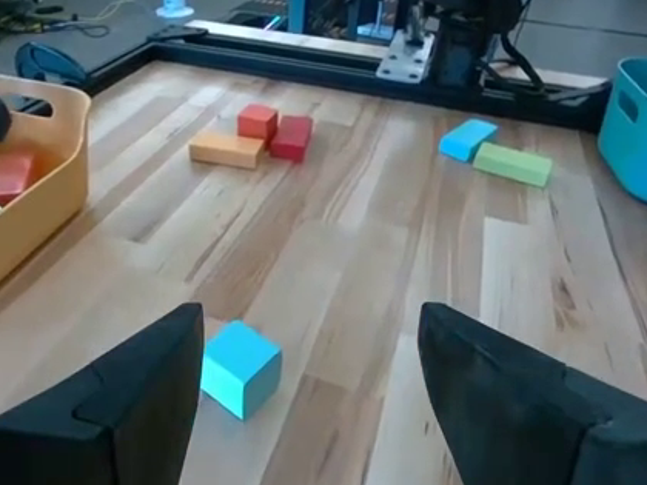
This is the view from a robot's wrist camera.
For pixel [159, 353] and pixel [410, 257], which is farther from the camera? pixel [410, 257]
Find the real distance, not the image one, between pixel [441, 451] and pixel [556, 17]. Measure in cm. 444.1
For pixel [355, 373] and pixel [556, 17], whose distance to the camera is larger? pixel [556, 17]
